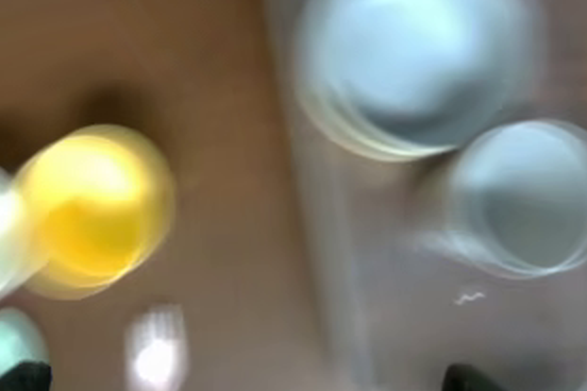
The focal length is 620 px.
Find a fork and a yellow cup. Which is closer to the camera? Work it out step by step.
Fork: pixel (157, 348), depth ≈ 38.7 cm
Yellow cup: pixel (93, 186), depth ≈ 32.7 cm
Comparison: 32.7 < 38.7
Answer: yellow cup
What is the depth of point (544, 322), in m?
0.380
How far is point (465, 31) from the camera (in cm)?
37.2
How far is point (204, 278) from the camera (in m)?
0.393
